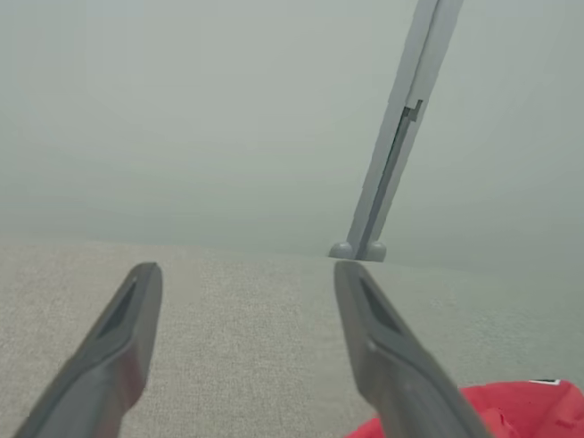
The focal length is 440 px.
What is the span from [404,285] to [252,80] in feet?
1.238

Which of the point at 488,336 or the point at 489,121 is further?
the point at 489,121

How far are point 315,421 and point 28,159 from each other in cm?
59.3

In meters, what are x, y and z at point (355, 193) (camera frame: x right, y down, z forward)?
(0.109, -0.043, 0.771)

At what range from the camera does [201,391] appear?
0.889ft

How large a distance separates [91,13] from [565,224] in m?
0.911

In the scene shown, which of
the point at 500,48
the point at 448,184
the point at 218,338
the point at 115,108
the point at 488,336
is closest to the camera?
the point at 218,338

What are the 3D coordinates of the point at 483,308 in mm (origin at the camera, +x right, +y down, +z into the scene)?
(192, 90, 447)

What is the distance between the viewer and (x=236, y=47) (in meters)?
0.630

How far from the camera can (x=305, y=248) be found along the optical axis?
0.799 m

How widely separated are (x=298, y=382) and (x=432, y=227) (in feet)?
2.023

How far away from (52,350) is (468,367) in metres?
0.310

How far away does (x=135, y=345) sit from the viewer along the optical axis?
7.9 centimetres

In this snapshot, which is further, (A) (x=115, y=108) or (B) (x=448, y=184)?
(B) (x=448, y=184)

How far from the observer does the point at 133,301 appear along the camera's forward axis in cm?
8.8

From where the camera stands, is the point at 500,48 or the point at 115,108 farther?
the point at 500,48

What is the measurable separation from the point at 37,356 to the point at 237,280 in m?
0.182

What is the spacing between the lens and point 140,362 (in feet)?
0.264

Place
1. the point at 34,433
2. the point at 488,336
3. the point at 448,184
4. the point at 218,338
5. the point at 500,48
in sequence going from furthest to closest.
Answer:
the point at 448,184 → the point at 500,48 → the point at 488,336 → the point at 218,338 → the point at 34,433

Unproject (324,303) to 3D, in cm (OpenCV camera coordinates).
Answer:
(3.0, 7.7, 39.3)

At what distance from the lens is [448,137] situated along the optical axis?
30.19 inches

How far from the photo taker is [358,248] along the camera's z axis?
2.722 ft

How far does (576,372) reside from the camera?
1.225 feet
